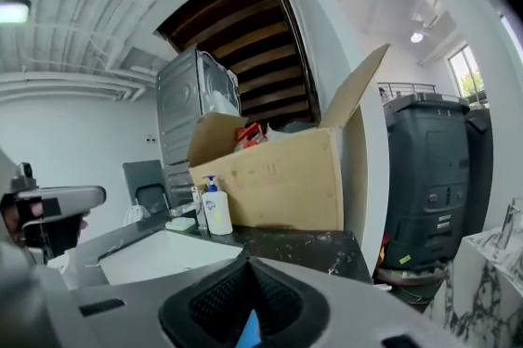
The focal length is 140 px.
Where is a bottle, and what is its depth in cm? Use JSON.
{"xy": [215, 207], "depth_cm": 43.1}
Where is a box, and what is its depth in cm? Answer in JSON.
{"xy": [286, 182], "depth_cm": 36.5}
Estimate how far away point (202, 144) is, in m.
0.57
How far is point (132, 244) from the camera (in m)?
0.43
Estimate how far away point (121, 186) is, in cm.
169.4
